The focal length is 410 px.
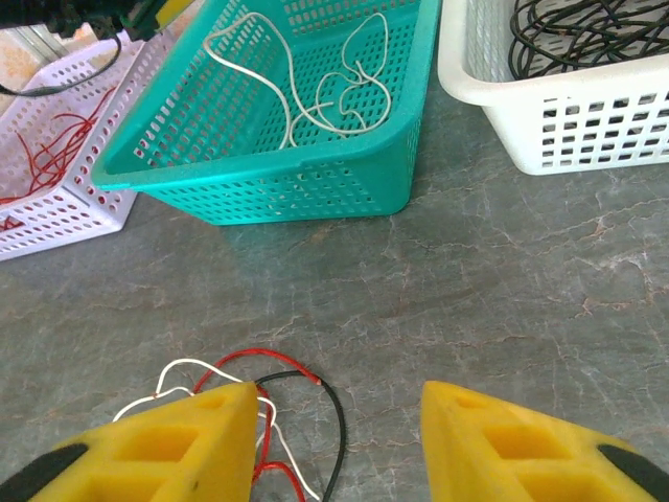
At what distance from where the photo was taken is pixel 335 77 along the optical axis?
44.5 centimetres

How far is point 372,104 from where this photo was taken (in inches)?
15.55

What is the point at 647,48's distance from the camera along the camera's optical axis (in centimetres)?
28.9

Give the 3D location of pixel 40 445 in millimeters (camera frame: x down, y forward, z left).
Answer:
(159, 325, 240)

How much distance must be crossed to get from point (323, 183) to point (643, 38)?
0.26 meters

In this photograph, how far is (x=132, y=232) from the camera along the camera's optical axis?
44.1 cm

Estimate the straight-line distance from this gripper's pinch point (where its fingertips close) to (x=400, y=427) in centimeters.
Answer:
15.5

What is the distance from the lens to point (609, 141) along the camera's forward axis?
0.754ft

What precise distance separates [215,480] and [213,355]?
0.849ft

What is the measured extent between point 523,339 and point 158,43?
1.866 ft

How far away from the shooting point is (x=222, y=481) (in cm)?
6.7

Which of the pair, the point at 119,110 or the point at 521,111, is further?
the point at 119,110

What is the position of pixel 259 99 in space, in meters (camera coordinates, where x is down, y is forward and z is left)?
(-0.169, 0.467, 0.090)

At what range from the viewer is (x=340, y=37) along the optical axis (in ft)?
1.61

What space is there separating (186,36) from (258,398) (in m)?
0.35

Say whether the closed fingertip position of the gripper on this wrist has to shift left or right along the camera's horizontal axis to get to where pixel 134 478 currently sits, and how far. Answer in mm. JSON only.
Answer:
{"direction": "left", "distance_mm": 29}

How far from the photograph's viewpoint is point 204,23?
418 mm

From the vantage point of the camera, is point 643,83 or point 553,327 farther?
point 553,327

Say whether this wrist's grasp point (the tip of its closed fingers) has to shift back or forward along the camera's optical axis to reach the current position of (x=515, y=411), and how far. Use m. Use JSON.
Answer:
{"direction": "back", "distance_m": 0.019}

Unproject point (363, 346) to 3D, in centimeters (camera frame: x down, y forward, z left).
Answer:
(6.4, 26.5, -1.6)

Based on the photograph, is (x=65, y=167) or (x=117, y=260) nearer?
(x=117, y=260)

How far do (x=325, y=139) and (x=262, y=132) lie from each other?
0.300ft

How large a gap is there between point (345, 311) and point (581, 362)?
143mm

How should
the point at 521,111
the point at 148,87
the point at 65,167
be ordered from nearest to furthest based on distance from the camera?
the point at 521,111 < the point at 148,87 < the point at 65,167

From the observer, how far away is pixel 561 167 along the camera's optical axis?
0.866 ft

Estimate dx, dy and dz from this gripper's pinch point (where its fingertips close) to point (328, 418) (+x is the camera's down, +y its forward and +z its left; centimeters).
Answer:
(6.9, 15.5, 0.6)

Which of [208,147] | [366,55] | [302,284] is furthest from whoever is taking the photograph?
[366,55]
